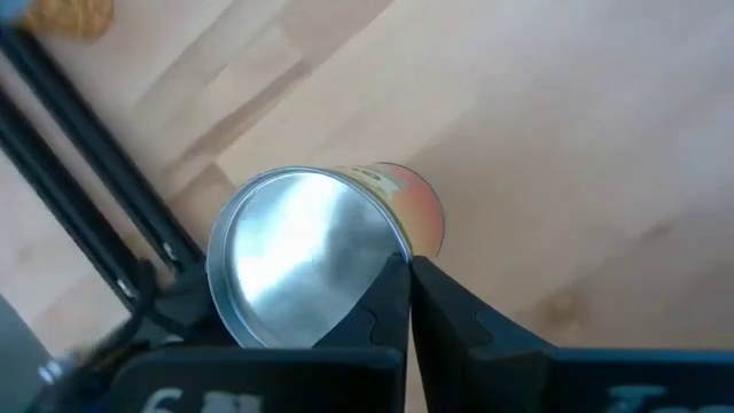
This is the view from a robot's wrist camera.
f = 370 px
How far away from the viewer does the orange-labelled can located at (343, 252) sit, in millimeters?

131 mm or so.

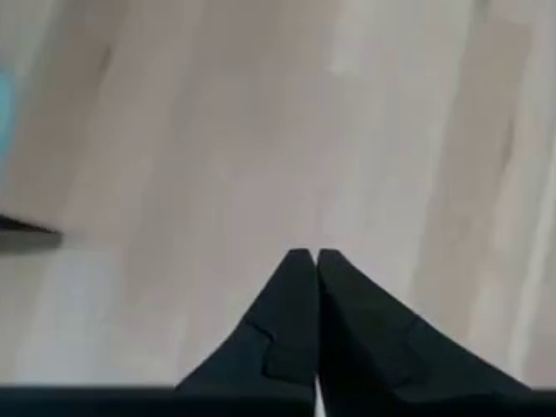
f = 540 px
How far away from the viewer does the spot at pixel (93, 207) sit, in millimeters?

336 mm or so.

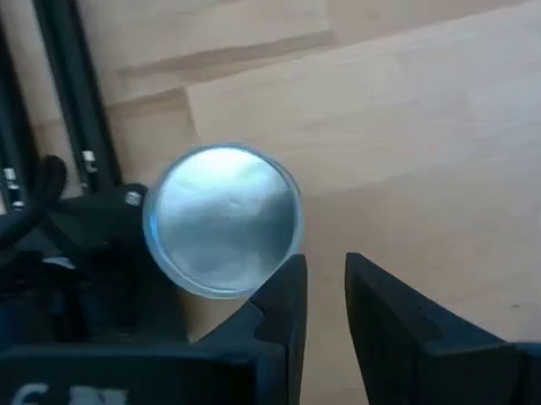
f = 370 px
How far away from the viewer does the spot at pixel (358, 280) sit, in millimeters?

86 mm or so.

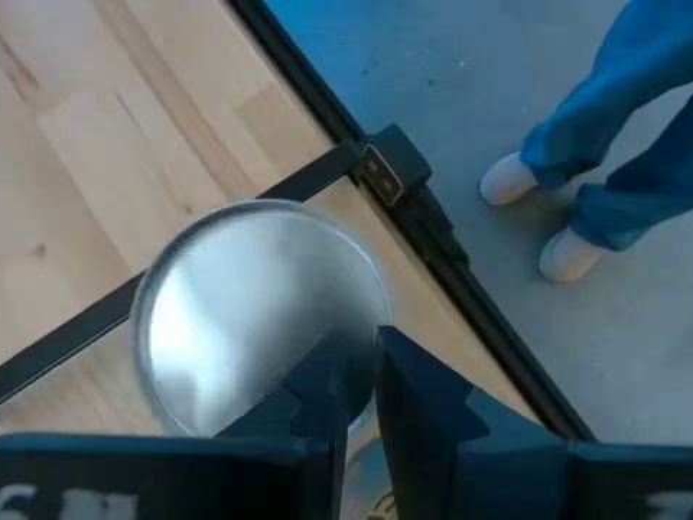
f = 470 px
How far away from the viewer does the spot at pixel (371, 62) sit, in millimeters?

1241 mm or so.

